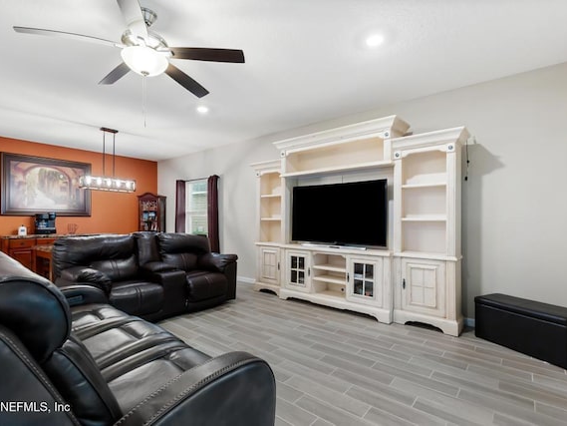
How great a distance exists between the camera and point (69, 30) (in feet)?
7.85

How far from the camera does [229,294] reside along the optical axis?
14.0ft

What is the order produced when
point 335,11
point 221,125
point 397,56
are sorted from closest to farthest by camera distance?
point 335,11 → point 397,56 → point 221,125

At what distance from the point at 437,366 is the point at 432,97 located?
3.00 meters

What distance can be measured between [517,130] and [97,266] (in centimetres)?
495

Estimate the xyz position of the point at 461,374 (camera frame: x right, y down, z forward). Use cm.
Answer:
(139, 126, 236)

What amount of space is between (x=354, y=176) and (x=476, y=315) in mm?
2167

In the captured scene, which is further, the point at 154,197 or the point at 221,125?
the point at 154,197

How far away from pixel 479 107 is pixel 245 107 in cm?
283

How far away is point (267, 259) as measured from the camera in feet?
16.0

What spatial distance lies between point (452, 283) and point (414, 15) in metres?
2.53

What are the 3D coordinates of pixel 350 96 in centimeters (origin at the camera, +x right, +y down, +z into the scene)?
(83, -146, 375)

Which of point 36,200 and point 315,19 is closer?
point 315,19

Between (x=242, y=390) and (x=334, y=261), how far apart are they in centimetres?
348

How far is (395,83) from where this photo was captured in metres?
3.38

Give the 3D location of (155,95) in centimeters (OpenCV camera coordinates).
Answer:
(-160, -147, 369)

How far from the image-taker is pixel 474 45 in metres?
2.65

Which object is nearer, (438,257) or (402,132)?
(438,257)

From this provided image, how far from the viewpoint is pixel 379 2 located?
213 cm

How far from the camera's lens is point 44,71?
3027 mm

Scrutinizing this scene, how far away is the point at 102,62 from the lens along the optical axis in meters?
2.89

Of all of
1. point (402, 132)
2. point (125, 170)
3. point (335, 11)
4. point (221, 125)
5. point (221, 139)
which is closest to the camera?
point (335, 11)

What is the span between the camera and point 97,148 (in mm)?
6291
